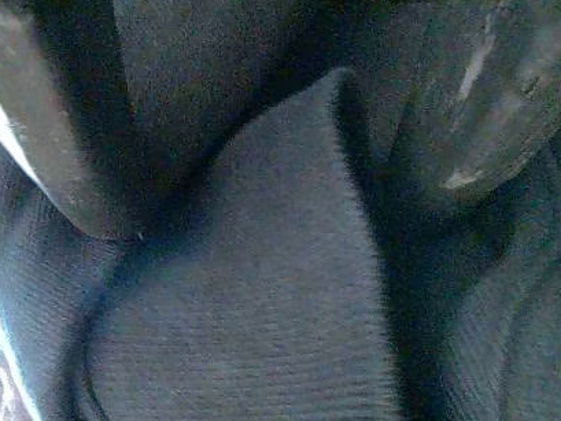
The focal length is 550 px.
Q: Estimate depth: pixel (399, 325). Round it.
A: 8 cm
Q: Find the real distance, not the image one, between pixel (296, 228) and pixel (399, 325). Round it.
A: 2 cm
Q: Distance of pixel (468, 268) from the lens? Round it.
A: 8 cm
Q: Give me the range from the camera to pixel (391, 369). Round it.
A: 7 cm
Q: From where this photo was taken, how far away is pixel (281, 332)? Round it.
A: 8 cm
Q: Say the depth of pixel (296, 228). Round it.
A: 9 cm
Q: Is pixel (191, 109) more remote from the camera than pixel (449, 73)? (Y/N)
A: Y
